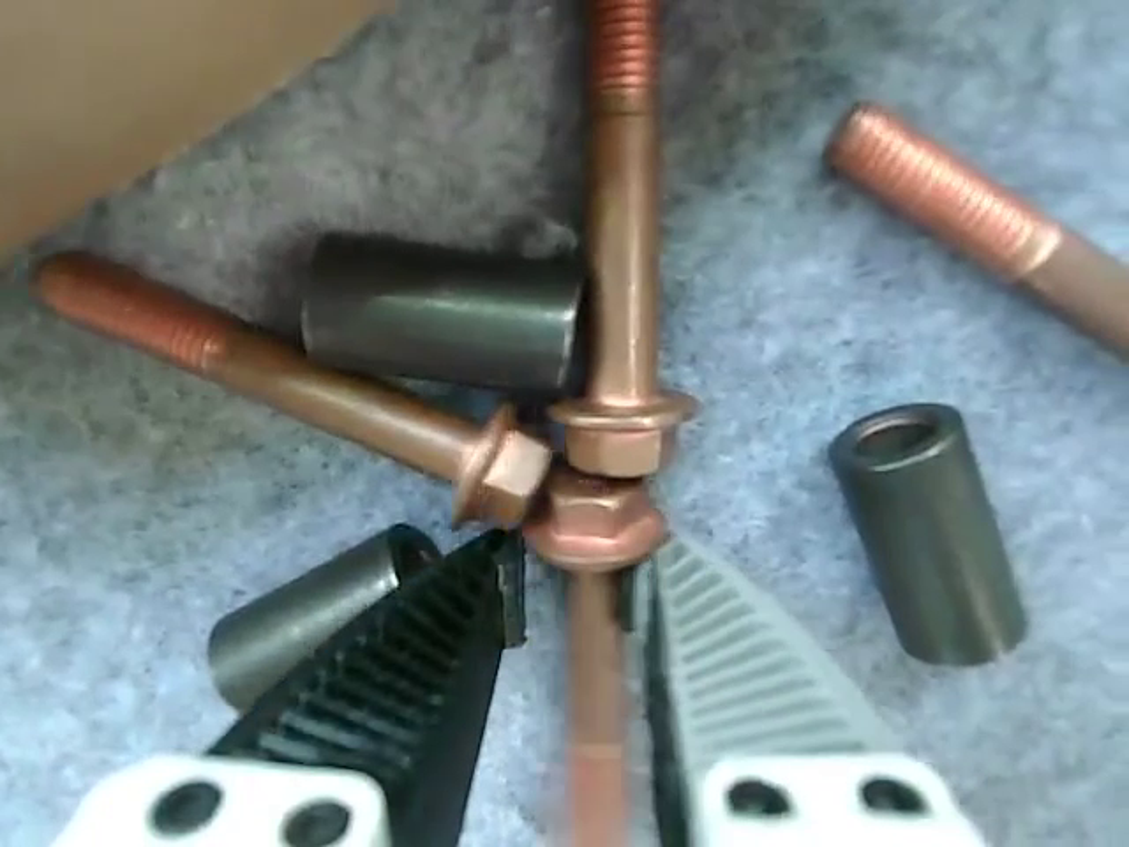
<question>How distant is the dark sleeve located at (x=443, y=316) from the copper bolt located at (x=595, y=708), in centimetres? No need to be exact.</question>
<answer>Around 6 cm, point to point.</answer>
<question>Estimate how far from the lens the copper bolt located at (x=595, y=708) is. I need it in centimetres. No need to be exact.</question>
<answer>The camera is 12 cm from the copper bolt located at (x=595, y=708).</answer>
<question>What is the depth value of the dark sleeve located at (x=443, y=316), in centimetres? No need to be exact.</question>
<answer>About 9 cm.</answer>
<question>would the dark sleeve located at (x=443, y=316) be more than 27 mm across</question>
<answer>no</answer>
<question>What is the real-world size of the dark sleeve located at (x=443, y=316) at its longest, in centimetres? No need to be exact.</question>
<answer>3 cm.</answer>
